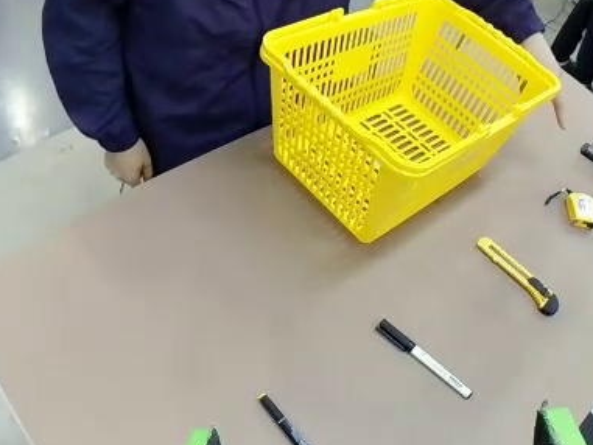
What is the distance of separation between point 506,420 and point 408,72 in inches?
21.77

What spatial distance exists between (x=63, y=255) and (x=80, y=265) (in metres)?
0.027

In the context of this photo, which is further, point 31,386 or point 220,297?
point 220,297

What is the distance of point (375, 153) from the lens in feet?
1.836

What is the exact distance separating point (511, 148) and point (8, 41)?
2236 millimetres

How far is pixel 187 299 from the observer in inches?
24.88

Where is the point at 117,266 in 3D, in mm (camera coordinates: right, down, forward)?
(-211, 50, 641)

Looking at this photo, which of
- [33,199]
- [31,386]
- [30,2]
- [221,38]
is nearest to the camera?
[31,386]

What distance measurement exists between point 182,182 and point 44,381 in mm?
312

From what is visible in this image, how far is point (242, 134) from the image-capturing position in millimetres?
857

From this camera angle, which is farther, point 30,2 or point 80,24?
point 30,2

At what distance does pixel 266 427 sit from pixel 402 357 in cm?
18.0

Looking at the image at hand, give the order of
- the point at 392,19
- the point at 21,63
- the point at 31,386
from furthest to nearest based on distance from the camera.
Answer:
the point at 21,63 → the point at 392,19 → the point at 31,386

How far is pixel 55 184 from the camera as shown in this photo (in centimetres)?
178.7

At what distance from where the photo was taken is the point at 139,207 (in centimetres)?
69.5

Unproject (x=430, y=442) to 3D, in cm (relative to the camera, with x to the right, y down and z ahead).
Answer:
(14.4, 24.0, 57.1)

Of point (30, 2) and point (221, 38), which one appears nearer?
point (221, 38)

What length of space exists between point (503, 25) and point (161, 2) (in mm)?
536

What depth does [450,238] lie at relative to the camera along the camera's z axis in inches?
29.71

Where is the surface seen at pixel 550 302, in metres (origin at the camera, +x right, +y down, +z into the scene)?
(0.341, 0.106, 0.703)

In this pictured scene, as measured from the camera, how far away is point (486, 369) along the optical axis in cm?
63.9

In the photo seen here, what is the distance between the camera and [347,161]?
0.625 metres

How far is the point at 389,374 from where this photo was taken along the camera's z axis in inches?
24.22
